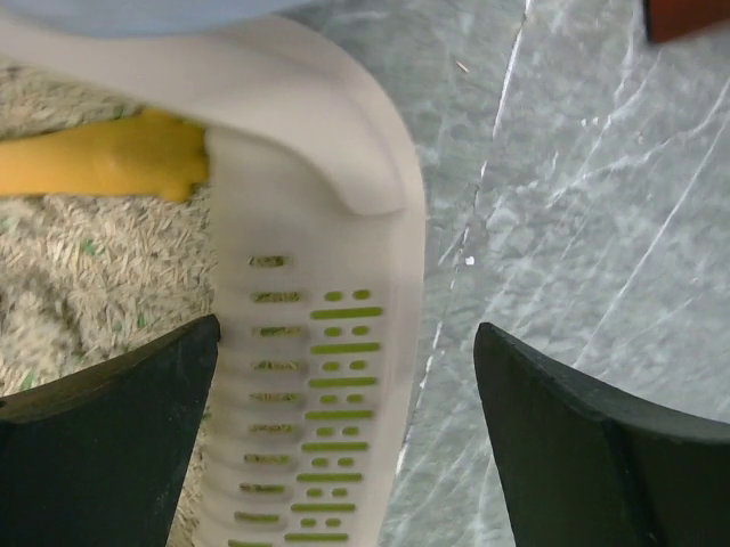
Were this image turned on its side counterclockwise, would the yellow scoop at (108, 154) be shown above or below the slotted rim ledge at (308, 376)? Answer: Below
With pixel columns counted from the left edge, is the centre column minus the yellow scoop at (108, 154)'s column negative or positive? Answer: Positive
